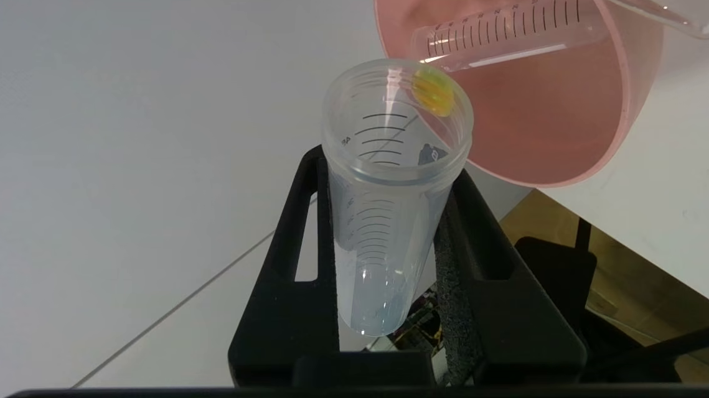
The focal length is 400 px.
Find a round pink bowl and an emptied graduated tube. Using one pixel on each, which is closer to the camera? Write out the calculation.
Round pink bowl: pixel (556, 100), depth ~ 23.9 cm
Emptied graduated tube: pixel (553, 22), depth ~ 19.3 cm
Compare the depths: 19.3 < 23.9
Closer: emptied graduated tube
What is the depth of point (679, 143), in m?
0.221
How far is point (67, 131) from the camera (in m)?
0.232
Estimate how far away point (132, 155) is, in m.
0.264
